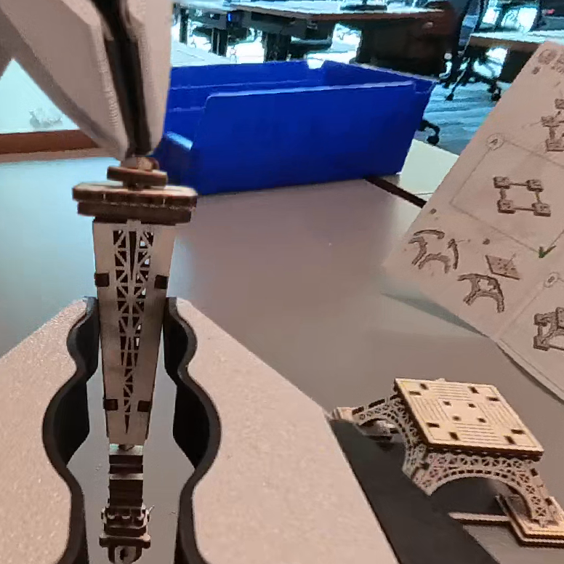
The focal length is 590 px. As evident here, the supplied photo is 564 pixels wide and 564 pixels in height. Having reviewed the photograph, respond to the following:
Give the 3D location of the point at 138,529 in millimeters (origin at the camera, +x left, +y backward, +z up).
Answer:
(40, -154, -70)

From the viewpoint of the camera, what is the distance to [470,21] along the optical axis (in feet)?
15.295

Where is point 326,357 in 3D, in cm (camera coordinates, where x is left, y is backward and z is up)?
(-2.3, -38.2, -5.1)

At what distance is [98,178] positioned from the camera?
0.670 m

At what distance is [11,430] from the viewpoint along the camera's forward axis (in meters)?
0.081

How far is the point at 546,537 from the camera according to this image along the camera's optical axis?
0.269 meters

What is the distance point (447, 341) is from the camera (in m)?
0.422

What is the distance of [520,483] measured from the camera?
272 millimetres

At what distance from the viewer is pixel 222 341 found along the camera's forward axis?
0.374 ft

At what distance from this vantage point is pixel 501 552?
0.860 ft

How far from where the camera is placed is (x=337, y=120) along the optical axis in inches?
26.99
